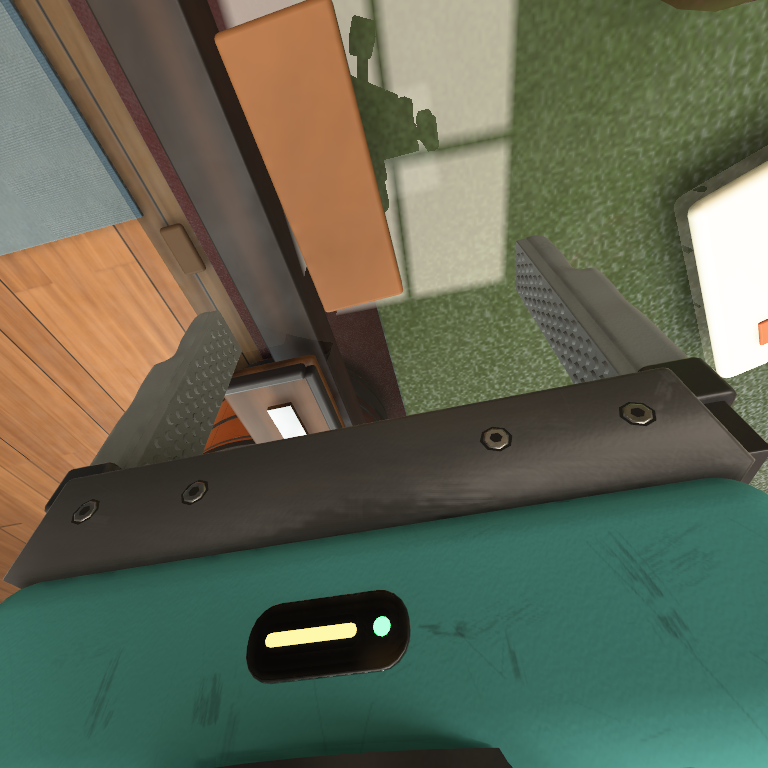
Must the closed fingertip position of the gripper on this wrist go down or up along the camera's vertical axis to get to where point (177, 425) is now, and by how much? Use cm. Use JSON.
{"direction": "down", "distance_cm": 4.4}

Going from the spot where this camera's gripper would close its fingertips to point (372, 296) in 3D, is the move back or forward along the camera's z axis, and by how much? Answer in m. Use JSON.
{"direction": "forward", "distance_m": 0.133}

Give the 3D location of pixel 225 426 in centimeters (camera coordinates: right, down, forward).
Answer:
(-41.5, 11.1, 102.5)

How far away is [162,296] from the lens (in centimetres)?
112.7

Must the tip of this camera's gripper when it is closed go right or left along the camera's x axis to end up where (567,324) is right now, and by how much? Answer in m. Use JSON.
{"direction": "right", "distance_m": 0.055}

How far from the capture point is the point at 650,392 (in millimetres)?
60

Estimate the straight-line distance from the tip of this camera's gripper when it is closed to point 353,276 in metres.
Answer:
0.130

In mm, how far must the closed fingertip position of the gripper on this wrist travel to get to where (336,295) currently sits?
138

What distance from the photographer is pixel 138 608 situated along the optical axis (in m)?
0.052

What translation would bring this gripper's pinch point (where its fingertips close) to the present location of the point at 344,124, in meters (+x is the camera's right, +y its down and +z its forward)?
(-0.015, -0.109, 0.065)

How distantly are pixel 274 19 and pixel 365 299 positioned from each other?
0.503 ft

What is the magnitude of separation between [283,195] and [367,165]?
0.175 feet

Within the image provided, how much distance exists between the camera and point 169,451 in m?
0.106

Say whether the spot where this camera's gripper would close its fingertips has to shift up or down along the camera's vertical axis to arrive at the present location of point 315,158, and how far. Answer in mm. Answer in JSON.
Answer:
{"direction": "up", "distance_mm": 97}

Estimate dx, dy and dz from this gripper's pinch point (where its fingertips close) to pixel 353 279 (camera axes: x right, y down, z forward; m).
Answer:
(-0.015, -0.041, 0.124)

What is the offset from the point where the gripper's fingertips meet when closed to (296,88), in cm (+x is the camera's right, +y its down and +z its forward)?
(-3.9, -12.1, 5.4)

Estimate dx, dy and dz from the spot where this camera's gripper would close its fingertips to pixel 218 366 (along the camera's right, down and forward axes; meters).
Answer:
(-0.052, 0.026, -0.010)

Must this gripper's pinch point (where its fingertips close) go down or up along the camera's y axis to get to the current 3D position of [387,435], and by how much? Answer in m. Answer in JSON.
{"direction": "down", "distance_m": 0.041}

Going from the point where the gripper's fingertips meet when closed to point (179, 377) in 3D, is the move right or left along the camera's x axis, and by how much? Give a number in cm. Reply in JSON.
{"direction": "left", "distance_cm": 5.6}
